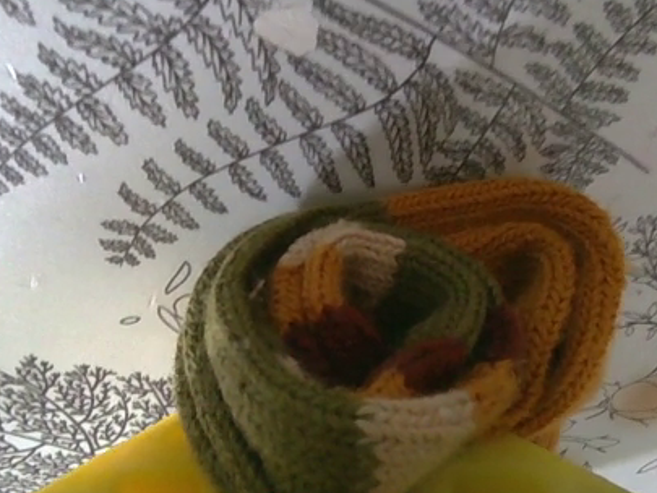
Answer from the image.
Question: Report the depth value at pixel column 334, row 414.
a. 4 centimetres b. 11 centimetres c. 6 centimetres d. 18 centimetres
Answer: c. 6 centimetres

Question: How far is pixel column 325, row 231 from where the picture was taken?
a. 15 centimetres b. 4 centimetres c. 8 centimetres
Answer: c. 8 centimetres

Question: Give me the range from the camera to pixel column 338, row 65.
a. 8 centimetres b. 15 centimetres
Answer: a. 8 centimetres

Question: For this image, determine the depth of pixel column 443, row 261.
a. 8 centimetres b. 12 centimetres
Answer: a. 8 centimetres

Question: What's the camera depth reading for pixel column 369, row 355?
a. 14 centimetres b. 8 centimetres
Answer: b. 8 centimetres

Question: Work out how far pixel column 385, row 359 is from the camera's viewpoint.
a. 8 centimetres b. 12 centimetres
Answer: a. 8 centimetres

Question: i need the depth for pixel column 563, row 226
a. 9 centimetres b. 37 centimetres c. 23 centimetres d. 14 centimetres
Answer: a. 9 centimetres

